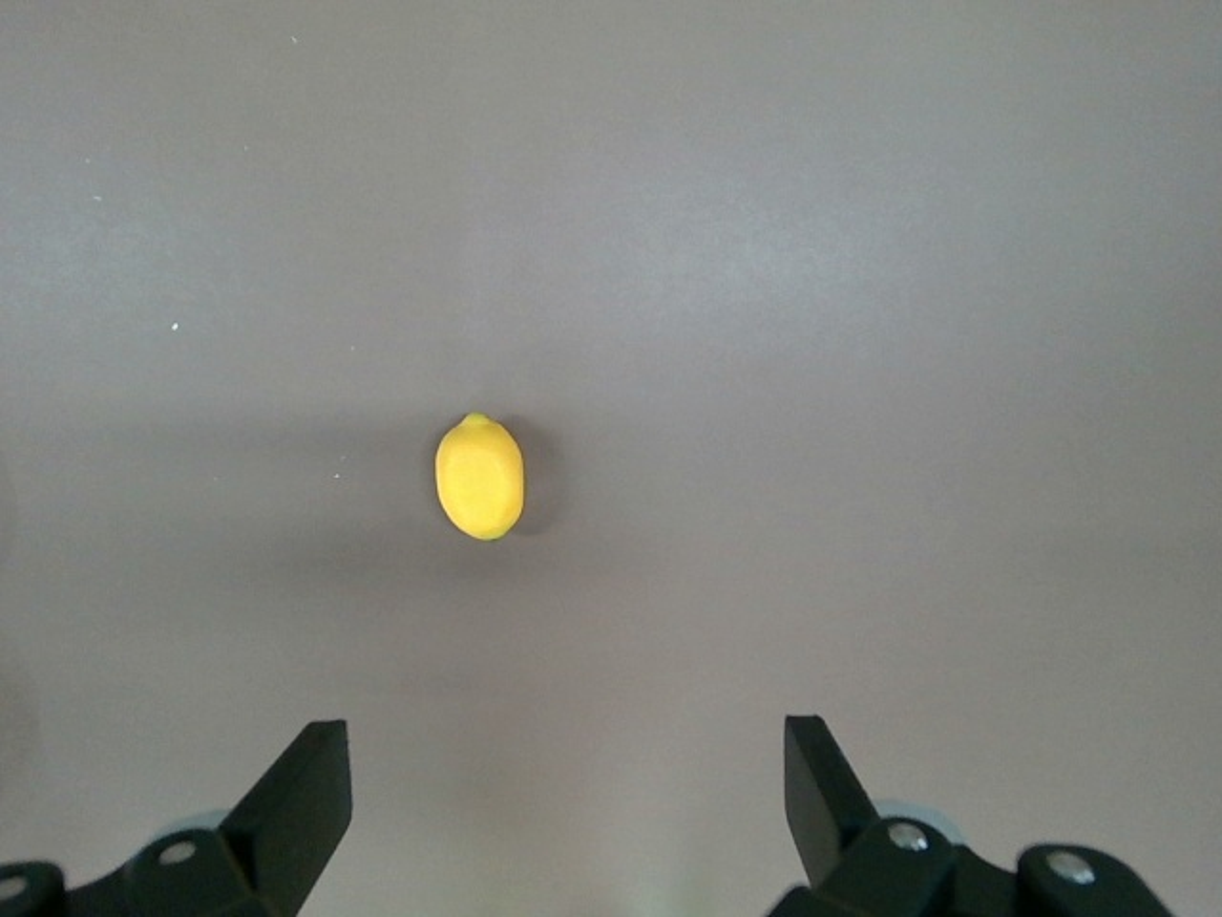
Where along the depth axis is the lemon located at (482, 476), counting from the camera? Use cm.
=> ~51.2 cm
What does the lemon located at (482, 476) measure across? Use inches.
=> ~2.4 in
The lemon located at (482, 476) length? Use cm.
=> ~9.0 cm
